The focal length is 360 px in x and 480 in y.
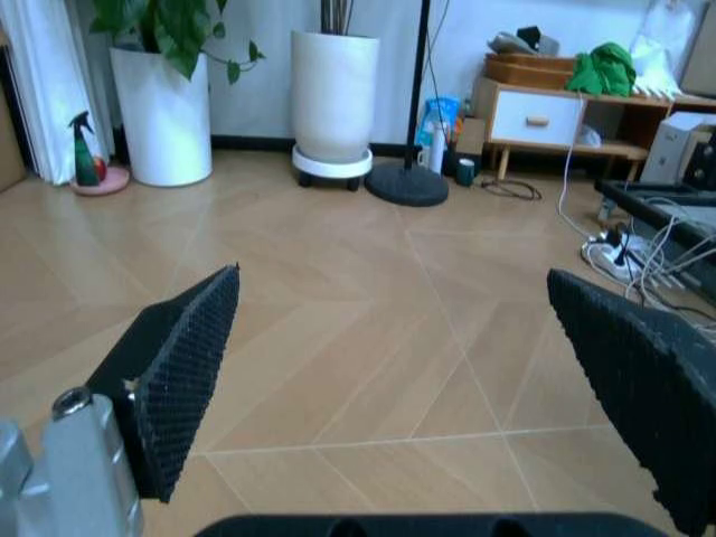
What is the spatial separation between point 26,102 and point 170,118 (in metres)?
0.56

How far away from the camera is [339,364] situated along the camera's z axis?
91.0 cm

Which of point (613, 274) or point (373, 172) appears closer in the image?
point (613, 274)

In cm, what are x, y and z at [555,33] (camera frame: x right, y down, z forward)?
(118.6, -104.7, 211.0)

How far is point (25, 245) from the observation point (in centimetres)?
118.2

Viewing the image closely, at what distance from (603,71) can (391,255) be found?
5.303ft

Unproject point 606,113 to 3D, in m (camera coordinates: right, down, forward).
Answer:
(1.607, -0.745, 2.275)

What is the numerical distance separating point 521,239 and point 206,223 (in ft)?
4.25

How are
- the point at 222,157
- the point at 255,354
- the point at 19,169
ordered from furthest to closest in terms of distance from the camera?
1. the point at 222,157
2. the point at 19,169
3. the point at 255,354

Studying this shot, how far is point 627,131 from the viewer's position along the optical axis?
7.432ft

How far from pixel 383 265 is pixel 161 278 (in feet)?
2.36

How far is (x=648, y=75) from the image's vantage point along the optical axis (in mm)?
2096

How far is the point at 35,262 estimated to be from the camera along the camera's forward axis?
1116 mm

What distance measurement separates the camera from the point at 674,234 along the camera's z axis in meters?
1.35

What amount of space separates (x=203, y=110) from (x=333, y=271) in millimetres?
928

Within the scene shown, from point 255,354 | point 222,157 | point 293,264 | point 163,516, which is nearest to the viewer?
point 163,516

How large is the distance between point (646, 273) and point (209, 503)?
5.076 feet

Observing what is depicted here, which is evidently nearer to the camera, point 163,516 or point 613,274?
point 163,516

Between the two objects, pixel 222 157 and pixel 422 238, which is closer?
pixel 422 238

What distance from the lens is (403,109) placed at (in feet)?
7.08

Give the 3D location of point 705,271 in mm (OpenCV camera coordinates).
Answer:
(1244, 5, 1266)

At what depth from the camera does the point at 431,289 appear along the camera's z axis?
1.19 metres

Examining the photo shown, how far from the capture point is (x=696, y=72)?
219.5 centimetres
